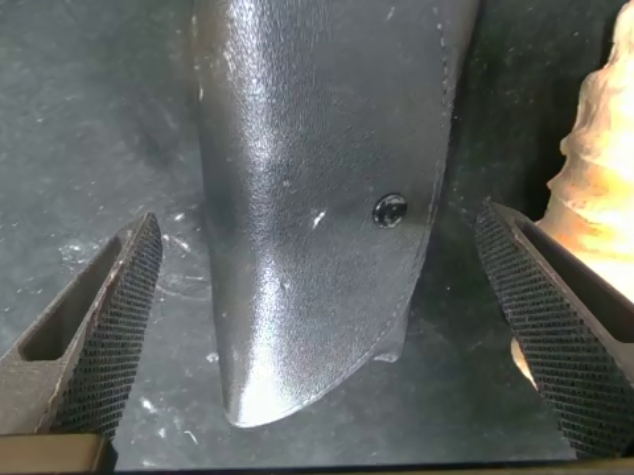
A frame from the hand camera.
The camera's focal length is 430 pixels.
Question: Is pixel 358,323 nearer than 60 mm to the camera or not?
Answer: Nope.

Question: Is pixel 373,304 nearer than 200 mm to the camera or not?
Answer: Yep.

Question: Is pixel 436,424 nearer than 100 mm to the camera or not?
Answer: Nope.

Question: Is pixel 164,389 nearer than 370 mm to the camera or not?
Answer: Yep.

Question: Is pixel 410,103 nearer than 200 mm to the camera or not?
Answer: Yep.

